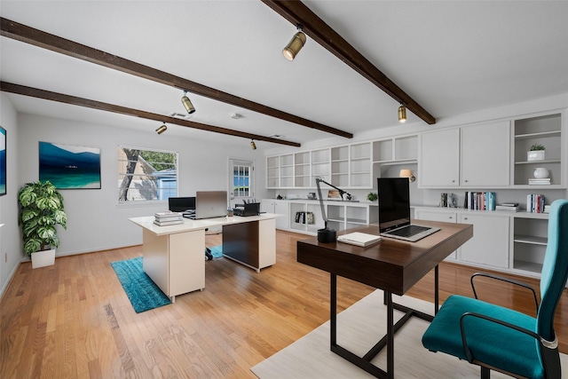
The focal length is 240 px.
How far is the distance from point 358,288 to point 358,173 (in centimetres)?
303

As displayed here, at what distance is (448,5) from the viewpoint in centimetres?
160

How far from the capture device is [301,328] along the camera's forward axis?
7.13 feet

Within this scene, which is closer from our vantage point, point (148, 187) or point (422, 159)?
point (422, 159)

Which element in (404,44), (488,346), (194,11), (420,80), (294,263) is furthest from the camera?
(294,263)

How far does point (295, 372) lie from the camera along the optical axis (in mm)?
1680

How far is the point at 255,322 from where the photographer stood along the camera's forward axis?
227 centimetres

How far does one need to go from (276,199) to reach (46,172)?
5.06 meters

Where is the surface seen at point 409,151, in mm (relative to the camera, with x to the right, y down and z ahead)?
(2438, -741, 4672)

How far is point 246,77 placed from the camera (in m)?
2.61

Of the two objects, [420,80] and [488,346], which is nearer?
[488,346]

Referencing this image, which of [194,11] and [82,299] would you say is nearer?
[194,11]

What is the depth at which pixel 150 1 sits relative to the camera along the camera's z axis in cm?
154

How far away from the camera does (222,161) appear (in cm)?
655

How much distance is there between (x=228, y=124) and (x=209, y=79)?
1951 mm

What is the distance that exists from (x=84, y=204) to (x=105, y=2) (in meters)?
4.13

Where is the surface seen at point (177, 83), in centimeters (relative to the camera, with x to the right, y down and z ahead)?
(-113, -112, 255)

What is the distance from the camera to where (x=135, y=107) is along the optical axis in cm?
355

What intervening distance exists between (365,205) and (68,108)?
5.39m

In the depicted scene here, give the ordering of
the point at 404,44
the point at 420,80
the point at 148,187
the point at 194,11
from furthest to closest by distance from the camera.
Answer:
the point at 148,187, the point at 420,80, the point at 404,44, the point at 194,11

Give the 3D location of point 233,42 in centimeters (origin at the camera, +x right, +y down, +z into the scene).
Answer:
(-41, -121, 198)

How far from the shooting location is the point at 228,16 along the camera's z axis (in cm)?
169

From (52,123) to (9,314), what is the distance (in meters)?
3.25
